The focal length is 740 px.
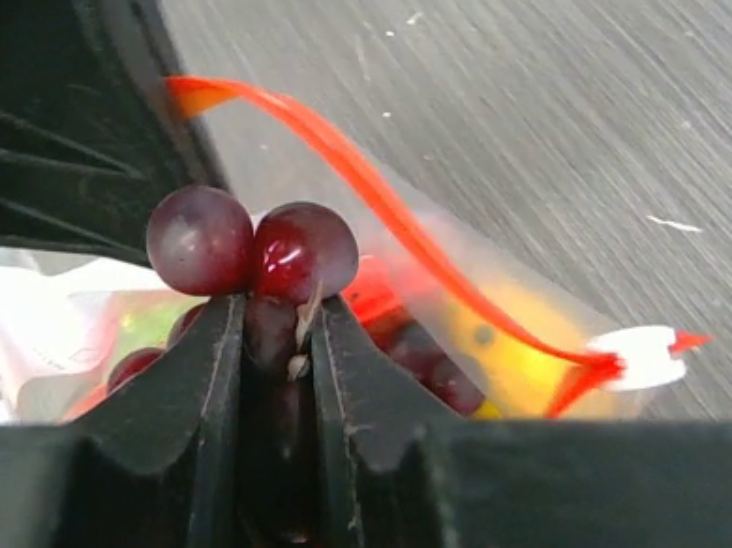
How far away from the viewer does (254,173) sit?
423 mm

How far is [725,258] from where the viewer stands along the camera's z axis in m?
0.368

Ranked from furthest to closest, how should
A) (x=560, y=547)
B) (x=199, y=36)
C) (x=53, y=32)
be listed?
(x=199, y=36), (x=53, y=32), (x=560, y=547)

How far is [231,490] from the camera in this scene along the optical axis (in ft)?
0.325

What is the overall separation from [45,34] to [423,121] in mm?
315

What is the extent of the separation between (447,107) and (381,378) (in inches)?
13.32

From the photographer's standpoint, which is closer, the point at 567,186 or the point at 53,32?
the point at 53,32

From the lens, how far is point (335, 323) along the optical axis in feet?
0.400

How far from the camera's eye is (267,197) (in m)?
0.417

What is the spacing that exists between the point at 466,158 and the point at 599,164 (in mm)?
68

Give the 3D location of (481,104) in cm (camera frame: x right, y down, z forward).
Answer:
(6.4, -9.5, 41.4)

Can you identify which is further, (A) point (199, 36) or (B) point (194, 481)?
(A) point (199, 36)

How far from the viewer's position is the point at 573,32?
1.373 ft

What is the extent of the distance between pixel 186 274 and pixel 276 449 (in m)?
0.038

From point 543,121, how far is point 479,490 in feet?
1.284

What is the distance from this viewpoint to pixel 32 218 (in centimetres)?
14.9

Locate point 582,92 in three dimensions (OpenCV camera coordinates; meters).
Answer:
(0.117, -0.099, 0.406)

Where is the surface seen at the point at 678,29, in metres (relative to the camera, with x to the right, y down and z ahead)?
(0.169, -0.134, 0.409)

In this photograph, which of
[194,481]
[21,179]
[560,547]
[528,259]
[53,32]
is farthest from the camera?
[528,259]

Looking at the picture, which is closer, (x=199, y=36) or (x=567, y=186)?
(x=567, y=186)

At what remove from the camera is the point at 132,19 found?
4.95 inches

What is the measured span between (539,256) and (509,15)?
14.8cm

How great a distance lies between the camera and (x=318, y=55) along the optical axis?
441mm
